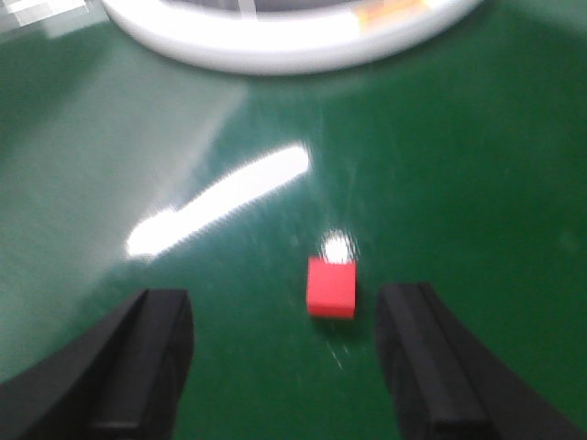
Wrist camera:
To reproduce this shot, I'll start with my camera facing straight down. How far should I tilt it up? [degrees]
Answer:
28
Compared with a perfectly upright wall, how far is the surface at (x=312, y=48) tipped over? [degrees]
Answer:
7
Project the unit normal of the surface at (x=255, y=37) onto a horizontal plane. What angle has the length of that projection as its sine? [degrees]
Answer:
5
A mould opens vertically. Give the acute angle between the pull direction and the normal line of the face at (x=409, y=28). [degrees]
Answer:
80
